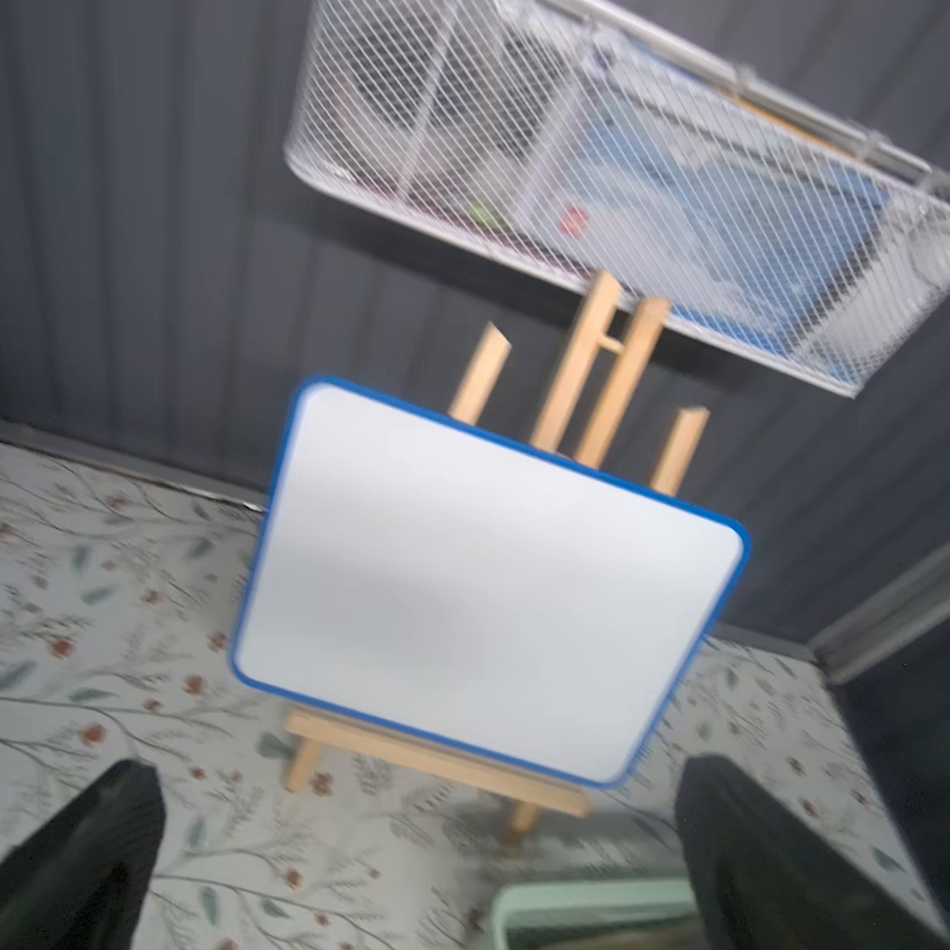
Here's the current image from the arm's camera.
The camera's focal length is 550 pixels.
**In this image, is the whiteboard located at (482, 595) narrower than 0.1 m?**
Nope

**Say how far the basket located at (504, 115) is from the wooden easel leg located at (308, 755). Measure in metres.**
Approximately 0.410 m

**Sanity check: how long is the whiteboard located at (482, 595) really (metres)?**
Approximately 0.296 m

